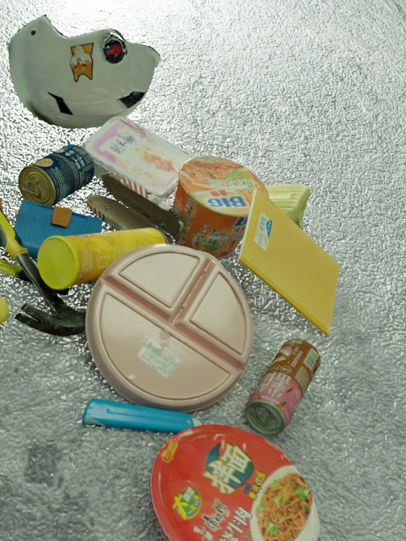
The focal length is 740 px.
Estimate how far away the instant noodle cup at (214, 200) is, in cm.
120.2
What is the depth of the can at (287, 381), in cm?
99.5
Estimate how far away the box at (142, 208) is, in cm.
118.4
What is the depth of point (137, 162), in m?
1.24
